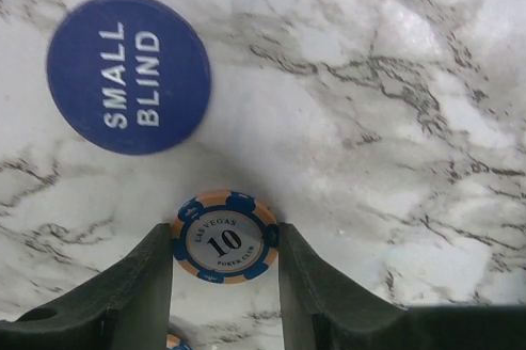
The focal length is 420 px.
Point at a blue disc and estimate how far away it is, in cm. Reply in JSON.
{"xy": [129, 74], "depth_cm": 12.2}
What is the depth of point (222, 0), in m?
0.115
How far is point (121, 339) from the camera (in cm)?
7.3
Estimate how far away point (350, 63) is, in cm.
12.4
